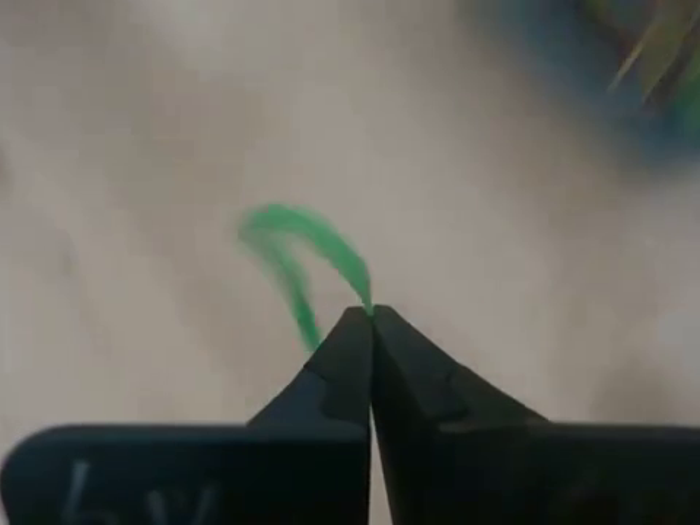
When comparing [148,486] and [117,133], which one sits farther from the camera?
[117,133]

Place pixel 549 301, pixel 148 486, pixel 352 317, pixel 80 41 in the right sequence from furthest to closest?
pixel 80 41 > pixel 549 301 > pixel 352 317 > pixel 148 486

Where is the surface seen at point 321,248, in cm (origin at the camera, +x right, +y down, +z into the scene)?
(-1.7, -0.8, 27.5)

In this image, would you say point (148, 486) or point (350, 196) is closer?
point (148, 486)

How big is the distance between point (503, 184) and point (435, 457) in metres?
0.24

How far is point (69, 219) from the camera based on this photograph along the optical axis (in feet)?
0.93

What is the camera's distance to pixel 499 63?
281 millimetres

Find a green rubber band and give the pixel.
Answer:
[292, 263]

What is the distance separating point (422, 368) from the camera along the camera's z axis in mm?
77

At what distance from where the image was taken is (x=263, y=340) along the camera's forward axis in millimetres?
271

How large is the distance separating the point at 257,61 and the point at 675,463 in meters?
0.30

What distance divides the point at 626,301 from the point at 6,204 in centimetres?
37.3

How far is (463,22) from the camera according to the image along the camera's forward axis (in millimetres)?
284

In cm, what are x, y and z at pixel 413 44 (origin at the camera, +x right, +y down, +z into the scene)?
(3.7, -13.0, 28.4)

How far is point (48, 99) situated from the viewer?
0.29 meters

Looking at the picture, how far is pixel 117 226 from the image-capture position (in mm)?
281

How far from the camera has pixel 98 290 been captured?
0.910 feet

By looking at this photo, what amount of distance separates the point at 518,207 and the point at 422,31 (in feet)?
0.39
